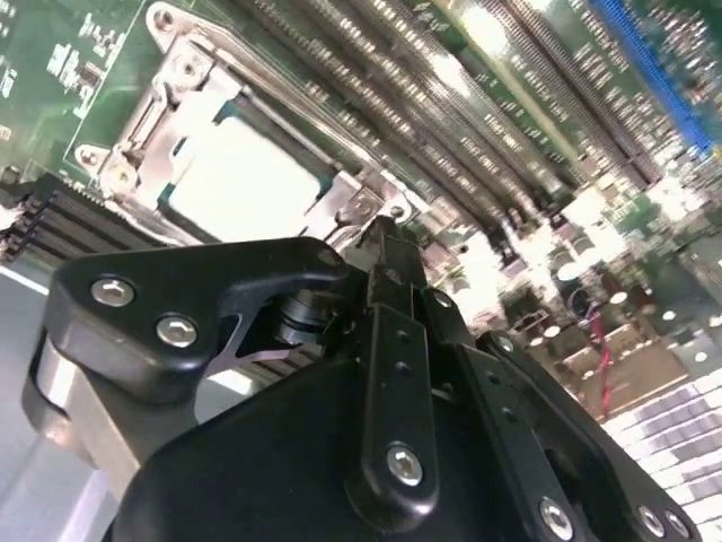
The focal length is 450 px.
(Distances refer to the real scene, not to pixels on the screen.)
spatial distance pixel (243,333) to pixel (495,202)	105 millimeters
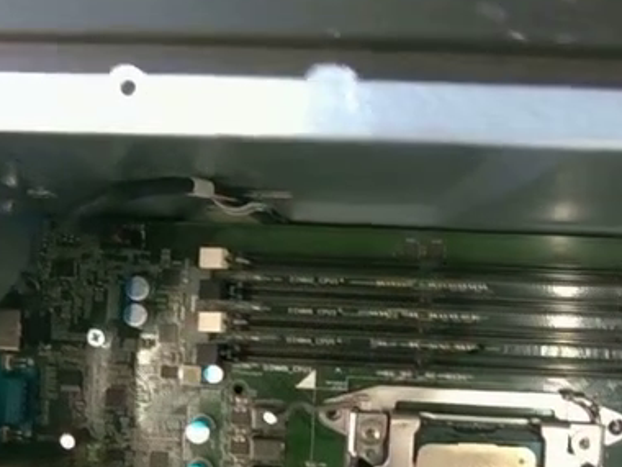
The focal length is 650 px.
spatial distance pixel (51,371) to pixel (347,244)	111 millimeters
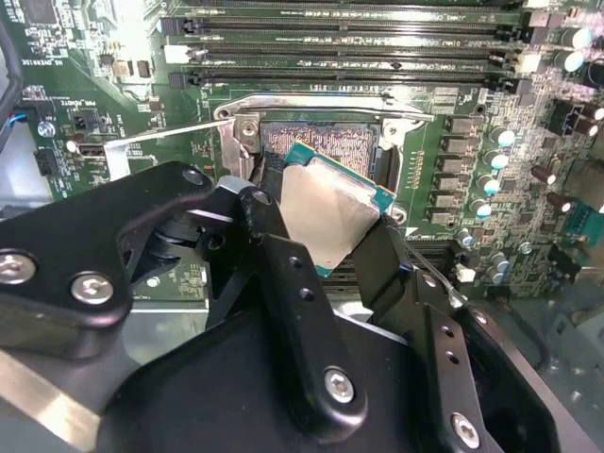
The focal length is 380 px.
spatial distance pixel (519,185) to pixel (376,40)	113 millimeters
